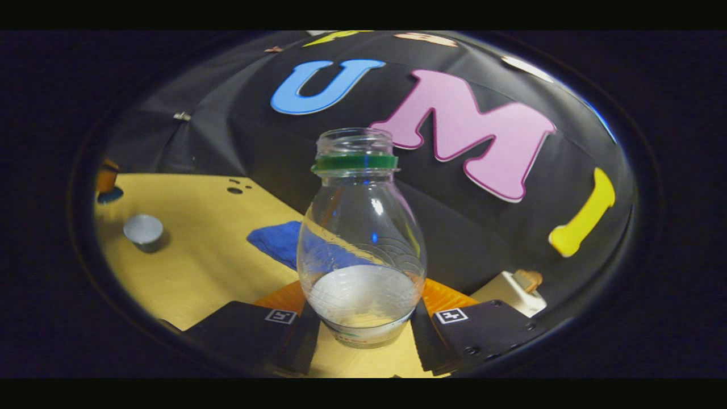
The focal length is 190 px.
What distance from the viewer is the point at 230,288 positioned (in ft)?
0.562

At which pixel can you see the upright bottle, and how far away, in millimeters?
(362,250), 71 millimeters

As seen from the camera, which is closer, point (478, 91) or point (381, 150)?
point (381, 150)

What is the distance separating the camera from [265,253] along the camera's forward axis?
0.283m

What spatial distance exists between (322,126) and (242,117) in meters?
0.366

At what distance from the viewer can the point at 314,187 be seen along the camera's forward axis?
1.529 ft

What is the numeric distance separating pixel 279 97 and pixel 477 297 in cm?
88.4

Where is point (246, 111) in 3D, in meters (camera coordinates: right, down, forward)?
(-0.414, -0.388, 0.443)

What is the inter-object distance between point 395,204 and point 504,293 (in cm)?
45.1

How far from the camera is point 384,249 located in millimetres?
72

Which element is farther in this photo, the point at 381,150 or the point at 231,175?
the point at 231,175

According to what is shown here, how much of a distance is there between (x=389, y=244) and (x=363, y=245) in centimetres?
1.1

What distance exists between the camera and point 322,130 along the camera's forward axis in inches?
15.96

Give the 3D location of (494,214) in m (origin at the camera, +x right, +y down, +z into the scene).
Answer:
(0.296, 0.014, 0.334)

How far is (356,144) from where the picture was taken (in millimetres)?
69

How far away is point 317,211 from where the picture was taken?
0.077 metres

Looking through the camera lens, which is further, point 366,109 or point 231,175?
point 231,175

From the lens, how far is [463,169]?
337 mm
